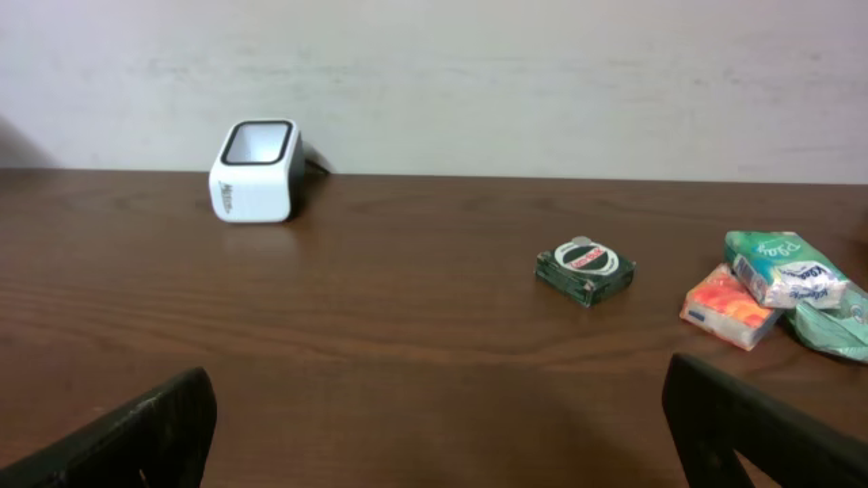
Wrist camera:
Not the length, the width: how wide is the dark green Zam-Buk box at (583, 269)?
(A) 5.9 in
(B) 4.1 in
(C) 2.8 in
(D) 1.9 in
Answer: C
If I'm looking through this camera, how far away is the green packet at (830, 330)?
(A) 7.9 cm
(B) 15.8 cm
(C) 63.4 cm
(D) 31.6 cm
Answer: D
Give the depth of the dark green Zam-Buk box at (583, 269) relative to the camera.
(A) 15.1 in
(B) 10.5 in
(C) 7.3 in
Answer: A
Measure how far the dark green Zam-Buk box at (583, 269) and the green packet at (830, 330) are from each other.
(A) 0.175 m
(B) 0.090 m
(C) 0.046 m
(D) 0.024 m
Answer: A
